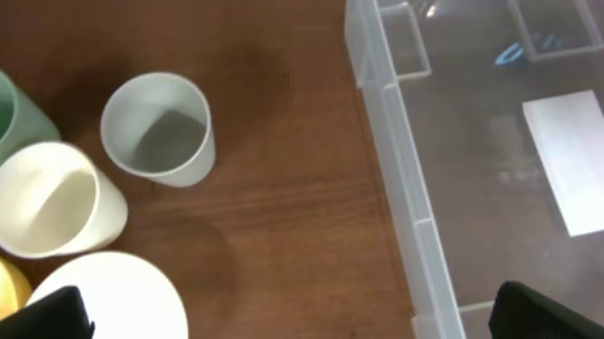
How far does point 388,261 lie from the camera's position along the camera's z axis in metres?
0.357

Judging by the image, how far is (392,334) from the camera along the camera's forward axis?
0.342 m

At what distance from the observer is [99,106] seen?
38.9 centimetres

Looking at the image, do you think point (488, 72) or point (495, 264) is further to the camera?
point (488, 72)

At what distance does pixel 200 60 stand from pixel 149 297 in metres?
0.219

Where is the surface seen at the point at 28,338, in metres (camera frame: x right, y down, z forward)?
(-0.048, 0.030, 0.074)

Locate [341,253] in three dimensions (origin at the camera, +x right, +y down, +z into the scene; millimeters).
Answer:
(32, 70, 358)

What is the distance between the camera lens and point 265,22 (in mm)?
416

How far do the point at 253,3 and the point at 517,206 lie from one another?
1.026 ft

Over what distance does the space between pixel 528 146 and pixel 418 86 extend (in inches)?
4.41

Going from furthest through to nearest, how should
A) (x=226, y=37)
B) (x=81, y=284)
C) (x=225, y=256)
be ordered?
(x=226, y=37)
(x=225, y=256)
(x=81, y=284)

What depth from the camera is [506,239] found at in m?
0.361

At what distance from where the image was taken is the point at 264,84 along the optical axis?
0.398m

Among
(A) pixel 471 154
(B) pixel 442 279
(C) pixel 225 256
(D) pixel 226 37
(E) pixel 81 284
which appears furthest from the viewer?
(D) pixel 226 37

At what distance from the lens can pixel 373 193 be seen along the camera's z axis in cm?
37.2

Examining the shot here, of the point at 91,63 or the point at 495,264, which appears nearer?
the point at 495,264

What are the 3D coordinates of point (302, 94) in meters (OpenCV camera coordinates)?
(0.000, -0.070, 0.395)

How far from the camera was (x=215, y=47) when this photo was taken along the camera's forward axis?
40.7 cm

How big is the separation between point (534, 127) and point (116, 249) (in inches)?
15.10

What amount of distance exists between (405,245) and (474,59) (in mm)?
203

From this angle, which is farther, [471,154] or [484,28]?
[484,28]

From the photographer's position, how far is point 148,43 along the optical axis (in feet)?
1.335

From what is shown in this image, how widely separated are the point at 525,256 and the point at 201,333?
27.4 cm
